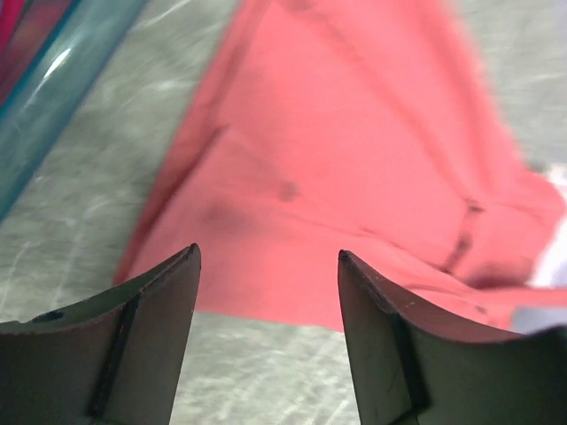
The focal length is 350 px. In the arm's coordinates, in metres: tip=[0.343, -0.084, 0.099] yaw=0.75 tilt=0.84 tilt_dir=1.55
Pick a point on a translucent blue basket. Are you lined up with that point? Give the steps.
Translucent blue basket: at (38, 106)
Going straight down, the gripper lands at: (190, 208)
Offset right in the picture ≈ -0.072 m
Offset up in the picture ≈ 0.063 m
Picture right, in the arm's axes = (cos(yaw), sin(yaw)) = (cos(0.75), sin(0.75)) = (0.732, 0.682)
Picture up, in the arm's axes = (-sin(yaw), cos(yaw)) = (-0.682, 0.732)
Move = offset right × picture right + offset up × picture up = -0.072 × (0.732, 0.682) + 0.063 × (-0.682, 0.732) = (-0.096, -0.003) m
Target = tip + move = (0.343, -0.084) + (-0.096, -0.003) = (0.247, -0.087) m
Length of the move = √((-0.096)² + (-0.003)²) = 0.096 m
Lined up (within 0.02 m)? 0.096 ≥ 0.02, so no
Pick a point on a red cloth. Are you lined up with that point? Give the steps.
Red cloth: at (341, 127)
Going straight down, the gripper lands at: (190, 208)
Offset right in the picture ≈ 0.127 m
Offset up in the picture ≈ 0.043 m
Picture right, in the arm's axes = (cos(yaw), sin(yaw)) = (cos(0.75), sin(0.75)) = (0.732, 0.682)
Picture up, in the arm's axes = (-sin(yaw), cos(yaw)) = (-0.682, 0.732)
Move = offset right × picture right + offset up × picture up = 0.127 × (0.732, 0.682) + 0.043 × (-0.682, 0.732) = (0.064, 0.118) m
Target = tip + move = (0.343, -0.084) + (0.064, 0.118) = (0.407, 0.034) m
Length of the move = √(0.064² + 0.118²) = 0.134 m
Lined up (within 0.02 m)? 0.134 ≥ 0.02, so no
